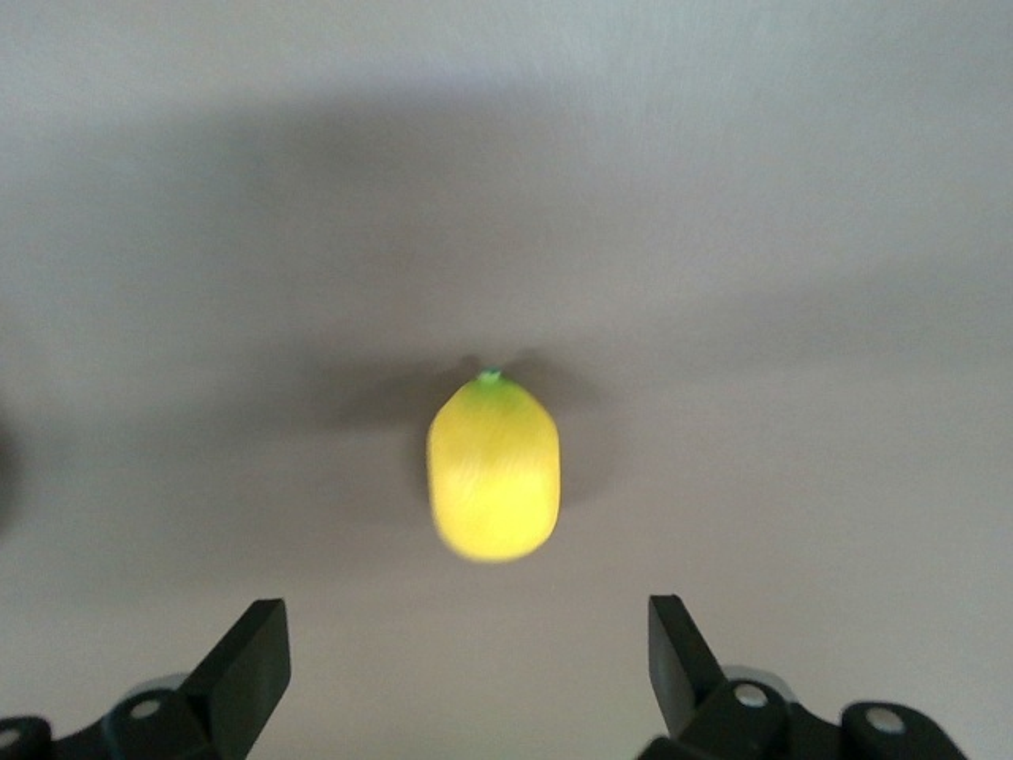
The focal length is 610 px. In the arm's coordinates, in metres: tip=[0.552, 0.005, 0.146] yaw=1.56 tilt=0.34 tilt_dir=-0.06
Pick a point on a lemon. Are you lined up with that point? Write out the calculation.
Lemon: pixel (493, 466)
Going straight down, the gripper lands at: (487, 387)
Offset right in the picture ≈ 0.002 m
Offset up in the picture ≈ -0.023 m
Picture right, in the arm's axes = (cos(yaw), sin(yaw)) = (cos(1.56), sin(1.56)) = (0.011, 1.000)
Picture up, in the arm's axes = (-sin(yaw), cos(yaw)) = (-1.000, 0.011)
Move = offset right × picture right + offset up × picture up = 0.002 × (0.011, 1.000) + (-0.023) × (-1.000, 0.011) = (0.023, 0.002) m
Target = tip + move = (0.552, 0.005) + (0.023, 0.002) = (0.575, 0.007) m
Length of the move = √(0.023² + 0.002²) = 0.023 m
Lined up (within 0.02 m)? 0.023 ≥ 0.02, so no
